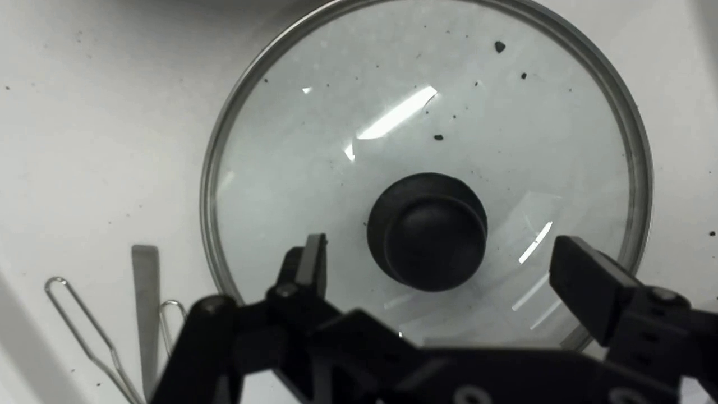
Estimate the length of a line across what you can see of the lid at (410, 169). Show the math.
True span: about 25.0 cm
Endpoints: (205, 163), (651, 177)
Span in the image = sqrt((651 - 205)^2 + (177 - 163)^2) = 446 px
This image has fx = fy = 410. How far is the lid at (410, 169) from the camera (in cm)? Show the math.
Depth = focal length * true span / span in the image = 410 * 25.0 / 446 = 23.0 cm
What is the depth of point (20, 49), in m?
0.230
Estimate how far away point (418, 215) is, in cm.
18.7
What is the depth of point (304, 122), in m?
0.232
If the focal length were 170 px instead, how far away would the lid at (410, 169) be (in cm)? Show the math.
Depth = focal length * true span / span in the image = 170 * 25.0 / 446 = 9.5 cm
